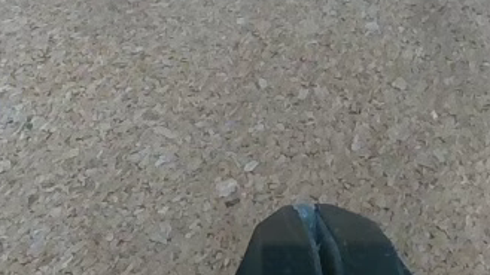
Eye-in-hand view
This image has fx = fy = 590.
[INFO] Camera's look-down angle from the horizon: 47 degrees
